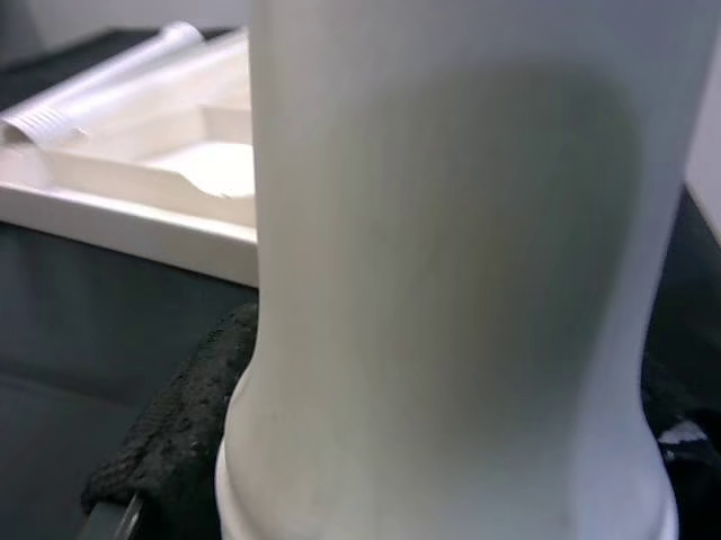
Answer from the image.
Prompt: If you measured from the camera, would the surface at [35, 169] or the surface at [414, 280] be closer?
Response: the surface at [414, 280]

Prompt: From the camera, how far is the surface at [424, 44]? A rough figure will do.
Response: 7 cm

Prompt: How far does the camera sit from the surface at [332, 437]? A rough figure will do.
Response: 6 cm

Prompt: Estimate the camera's range to the surface at [225, 429]. A rough figure will do.
Response: 7 cm

Prompt: Depth to the surface at [531, 405], please. A rough figure will do.
Response: 7 cm

